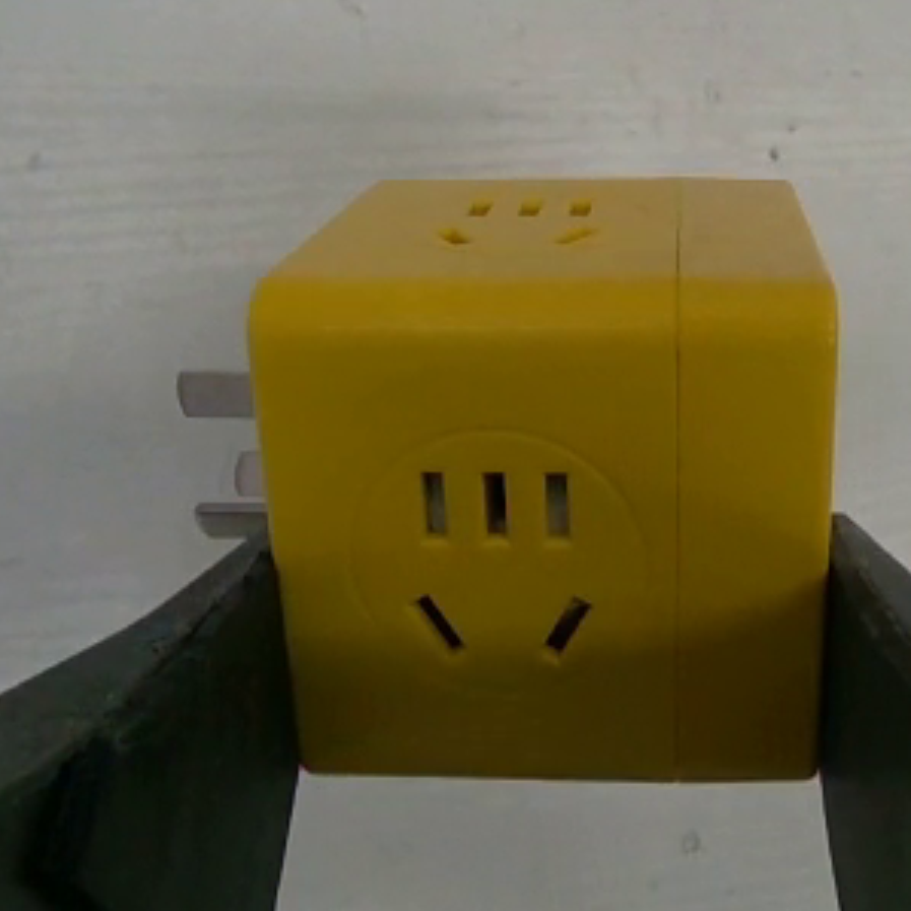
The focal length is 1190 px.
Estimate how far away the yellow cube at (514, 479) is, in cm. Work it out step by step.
Real size ≈ 5.6 cm
Edge pixels: (266, 479), (830, 479)
Apparent size = 830 − 266 = 564 px
Distance = focal length × real size ÷ apparent size = 1190 × 5.6 ÷ 564 = 11.8 cm
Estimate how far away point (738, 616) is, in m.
0.122
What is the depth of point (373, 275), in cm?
11.6
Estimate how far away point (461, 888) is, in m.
0.234
